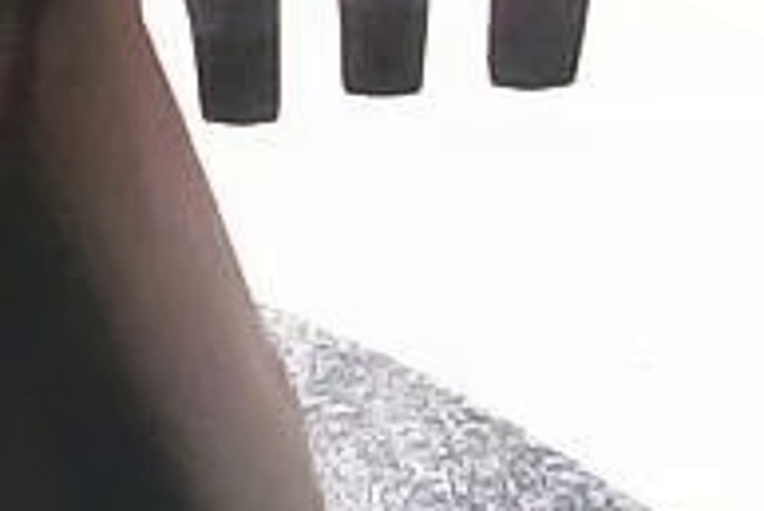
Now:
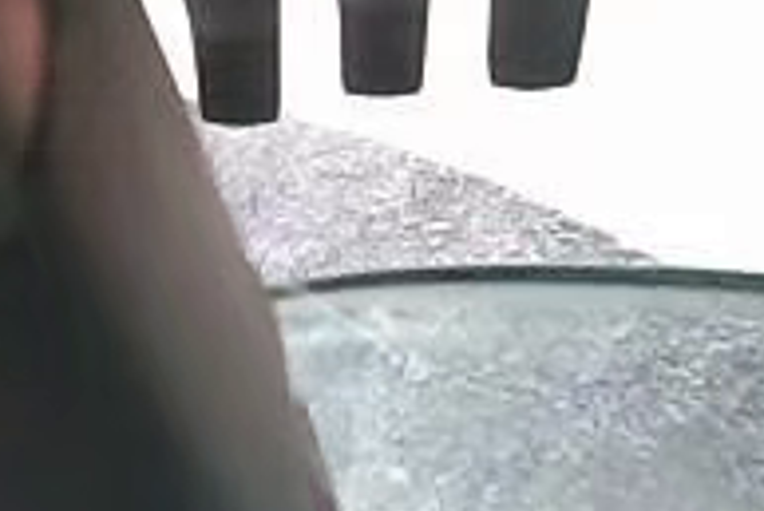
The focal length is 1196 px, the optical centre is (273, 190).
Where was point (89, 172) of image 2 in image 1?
on the gripper
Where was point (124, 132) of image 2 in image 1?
on the gripper
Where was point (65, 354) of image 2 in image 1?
on the gripper
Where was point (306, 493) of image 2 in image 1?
on the gripper
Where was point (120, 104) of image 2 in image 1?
on the gripper
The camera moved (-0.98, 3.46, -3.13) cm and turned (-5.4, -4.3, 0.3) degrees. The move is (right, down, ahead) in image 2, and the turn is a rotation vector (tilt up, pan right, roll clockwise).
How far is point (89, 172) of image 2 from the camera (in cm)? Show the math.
Same point in image 1: it moves with the camera, so can't triangulate
Estimated depth ≈ 6.1 cm
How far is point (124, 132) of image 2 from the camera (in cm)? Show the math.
Same point in image 1: it moves with the camera, so can't triangulate
Estimated depth ≈ 6.4 cm
